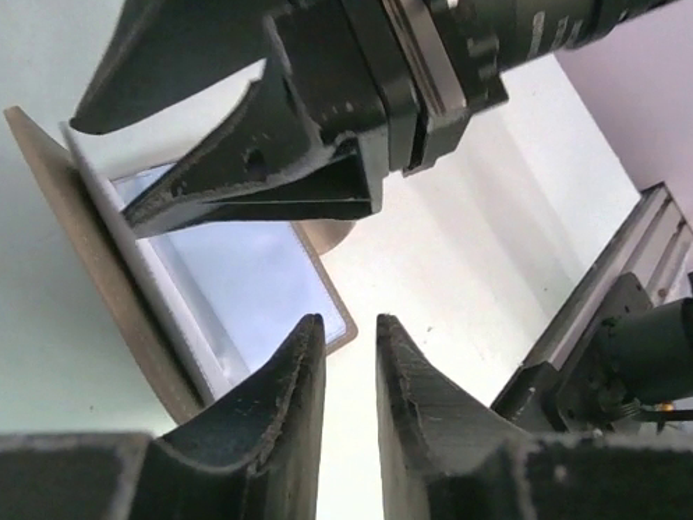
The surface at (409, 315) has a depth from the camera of 316 mm.
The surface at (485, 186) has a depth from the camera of 416 mm.
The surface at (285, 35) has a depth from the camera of 92 mm.
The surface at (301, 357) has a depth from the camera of 113 mm.
